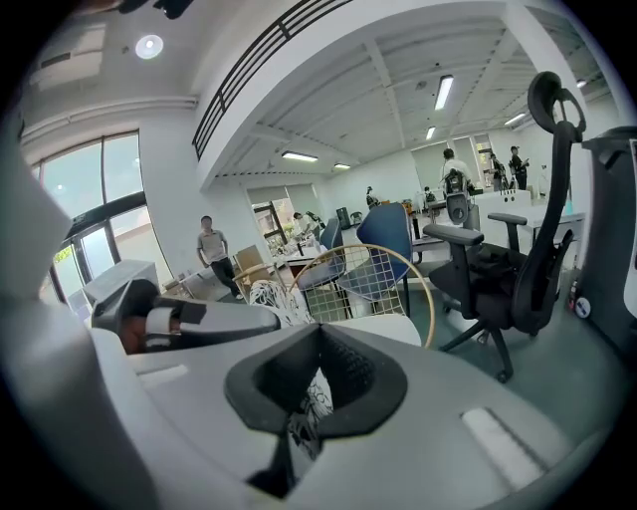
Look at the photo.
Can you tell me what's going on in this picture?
A wide-angle view past a gripper shows a bright, white-walled room with chairs, a round gold-rimmed net, large windows, a railing overhead and several people in the background.
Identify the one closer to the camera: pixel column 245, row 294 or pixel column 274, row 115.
Pixel column 245, row 294
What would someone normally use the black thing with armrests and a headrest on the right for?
It is an office chair, used for sitting on, usually at a desk.
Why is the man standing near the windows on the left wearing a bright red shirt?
His shirt isn't red; it's grey.
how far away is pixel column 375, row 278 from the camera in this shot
About 91 cm
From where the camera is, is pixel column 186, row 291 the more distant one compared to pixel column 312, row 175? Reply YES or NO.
NO
